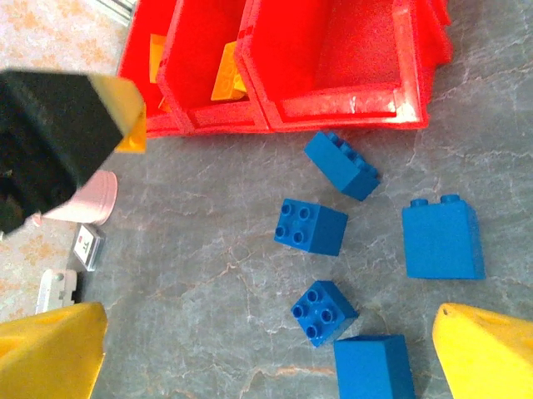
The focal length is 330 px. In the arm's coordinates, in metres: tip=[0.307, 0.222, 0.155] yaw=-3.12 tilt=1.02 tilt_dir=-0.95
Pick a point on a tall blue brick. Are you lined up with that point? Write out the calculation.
Tall blue brick: pixel (354, 176)
Where the gripper would land if lowered straight down: (429, 311)
Offset right in the picture ≈ -0.023 m
Offset up in the picture ≈ 0.082 m
Picture right, in the arm's axes = (cos(yaw), sin(yaw)) = (cos(-3.12), sin(-3.12)) = (-1.000, -0.022)
Picture up, in the arm's axes = (-sin(yaw), cos(yaw)) = (0.022, -1.000)
Move = offset right * picture right + offset up * picture up = -0.023 * (-1.000, -0.022) + 0.082 * (0.022, -1.000) = (0.025, -0.081) m
New position = tip + move = (0.307, 0.222) + (0.025, -0.081) = (0.332, 0.141) m
Length of the move = sqrt(0.025^2 + (-0.081)^2) = 0.085 m
Lined up (within 0.02 m)? 0.085 >= 0.02, so no
